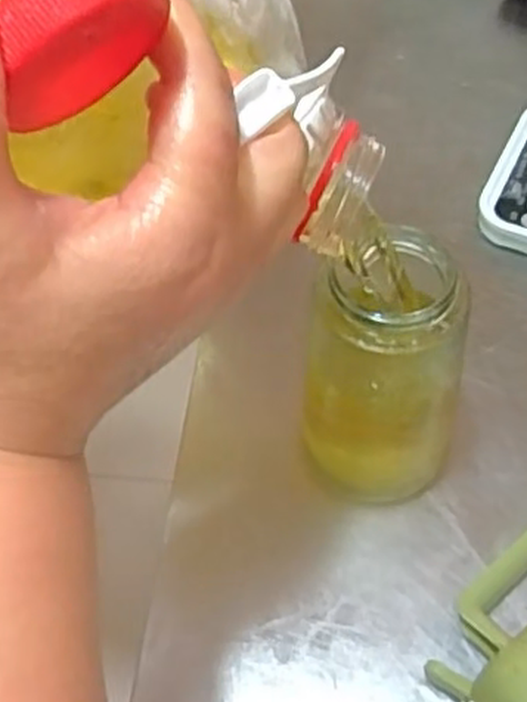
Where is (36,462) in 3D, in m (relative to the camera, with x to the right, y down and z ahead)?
(-0.056, 0.028, 0.210)

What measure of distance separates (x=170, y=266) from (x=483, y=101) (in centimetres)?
46.0

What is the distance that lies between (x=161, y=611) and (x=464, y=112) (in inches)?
15.74

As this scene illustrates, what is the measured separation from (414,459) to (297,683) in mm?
115

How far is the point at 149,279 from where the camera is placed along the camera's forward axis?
20.0cm

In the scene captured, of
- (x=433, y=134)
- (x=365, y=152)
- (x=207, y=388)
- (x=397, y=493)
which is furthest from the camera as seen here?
(x=433, y=134)

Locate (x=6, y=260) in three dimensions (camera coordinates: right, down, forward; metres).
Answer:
(-0.055, -0.019, 0.182)

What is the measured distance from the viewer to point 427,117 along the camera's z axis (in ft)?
1.935

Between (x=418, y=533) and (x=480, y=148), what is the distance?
0.936ft

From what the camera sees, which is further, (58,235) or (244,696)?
(244,696)

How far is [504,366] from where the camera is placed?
0.465 metres

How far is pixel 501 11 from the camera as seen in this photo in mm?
672

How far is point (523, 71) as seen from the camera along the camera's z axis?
613mm

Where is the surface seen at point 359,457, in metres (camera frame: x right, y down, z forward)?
(0.048, 0.053, 0.410)

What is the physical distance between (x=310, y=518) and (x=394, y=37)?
1.345 feet

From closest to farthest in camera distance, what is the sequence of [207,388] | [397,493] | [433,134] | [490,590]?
[490,590] < [397,493] < [207,388] < [433,134]

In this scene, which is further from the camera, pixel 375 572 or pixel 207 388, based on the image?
pixel 207 388

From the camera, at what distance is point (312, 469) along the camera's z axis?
428 mm

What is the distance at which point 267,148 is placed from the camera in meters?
0.230

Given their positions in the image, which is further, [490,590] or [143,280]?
[490,590]

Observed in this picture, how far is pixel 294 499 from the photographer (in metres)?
0.422

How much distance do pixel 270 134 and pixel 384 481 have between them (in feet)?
0.753

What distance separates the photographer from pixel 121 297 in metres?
0.199
